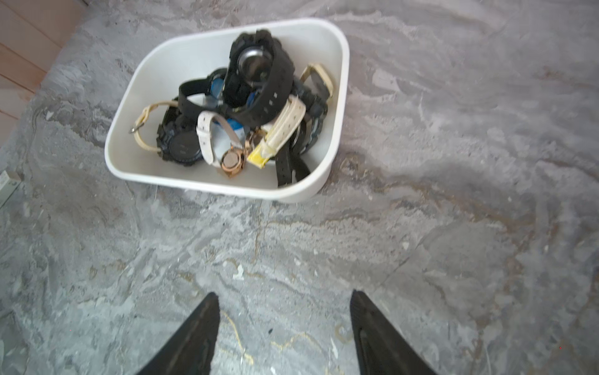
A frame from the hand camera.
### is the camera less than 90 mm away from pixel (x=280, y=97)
No.

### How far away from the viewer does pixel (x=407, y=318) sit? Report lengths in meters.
0.165 m.

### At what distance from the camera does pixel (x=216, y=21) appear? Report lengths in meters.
0.347 m.

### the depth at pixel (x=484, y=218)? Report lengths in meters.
0.170 m.

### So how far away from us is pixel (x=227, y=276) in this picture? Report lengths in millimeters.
216 mm.

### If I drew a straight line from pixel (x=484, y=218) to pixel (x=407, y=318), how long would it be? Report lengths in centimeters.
9.8 cm.

